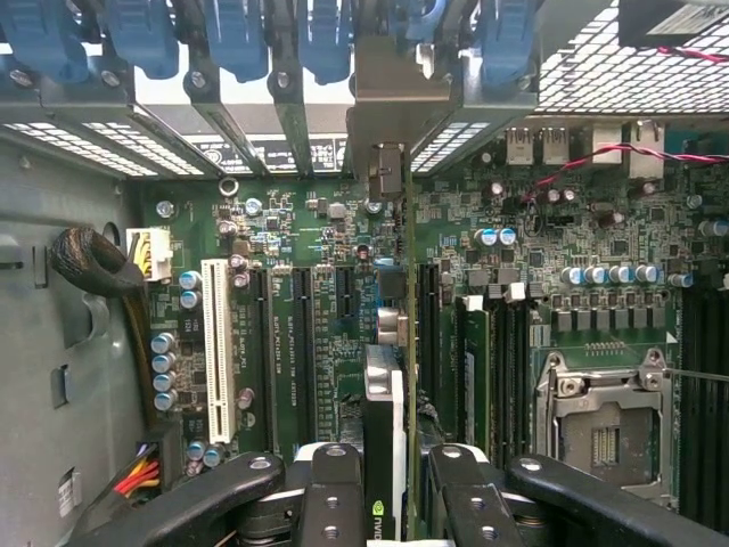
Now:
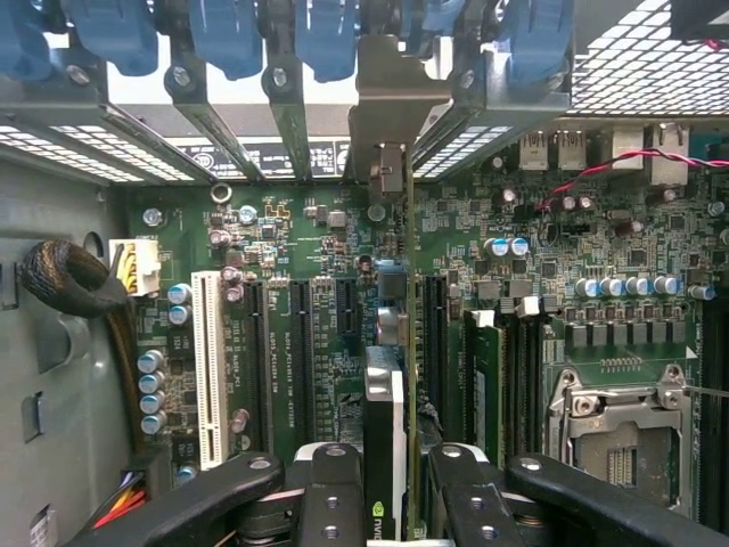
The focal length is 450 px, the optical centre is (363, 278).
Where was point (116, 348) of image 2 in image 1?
[132, 329]
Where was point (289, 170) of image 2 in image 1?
[292, 165]
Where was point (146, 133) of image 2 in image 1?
[164, 130]
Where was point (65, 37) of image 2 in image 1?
[99, 46]
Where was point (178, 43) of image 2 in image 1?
[195, 51]
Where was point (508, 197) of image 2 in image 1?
[496, 190]
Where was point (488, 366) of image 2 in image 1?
[477, 347]
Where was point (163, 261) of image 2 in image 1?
[174, 250]
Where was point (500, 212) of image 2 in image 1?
[489, 204]
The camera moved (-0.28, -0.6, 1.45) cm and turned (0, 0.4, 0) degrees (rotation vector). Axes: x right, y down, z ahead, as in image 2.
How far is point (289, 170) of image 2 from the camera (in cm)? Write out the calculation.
In image 1: (292, 165)
Lens distortion: small
Corrected for the turn = (292, 165) rotated by (0, -0.4, 0) degrees = (289, 165)
Disparity in y = 165 - 170 = -5 px, too small to triangulate
Depth: about 19.1 cm
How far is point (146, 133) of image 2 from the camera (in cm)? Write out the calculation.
In image 1: (164, 130)
Lens distortion: small
Corrected for the turn = (164, 130) rotated by (0, -0.4, 0) degrees = (160, 130)
Disparity in x = 160 - 146 = 14 px
Pixels from centre = 160 - 363 = -203 px
Depth = (focal length * move right - pixels from centre * move ahead) / disparity = (450 * (-0.28) - (-203) * 1.45) / 14 = (-126 - (-294.35)) / 14 = 168.35 / 14 = 12.0 cm
